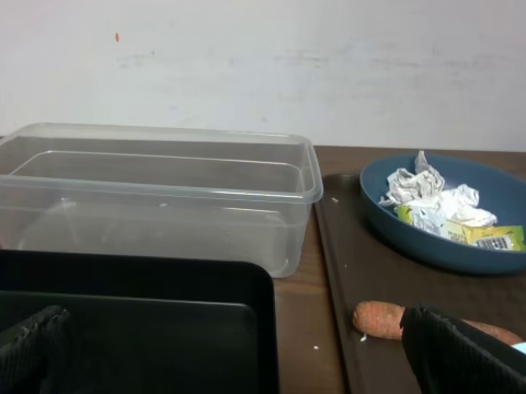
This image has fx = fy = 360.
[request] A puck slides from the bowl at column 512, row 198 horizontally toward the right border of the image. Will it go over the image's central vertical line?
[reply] no
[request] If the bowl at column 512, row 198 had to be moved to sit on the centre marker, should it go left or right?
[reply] left
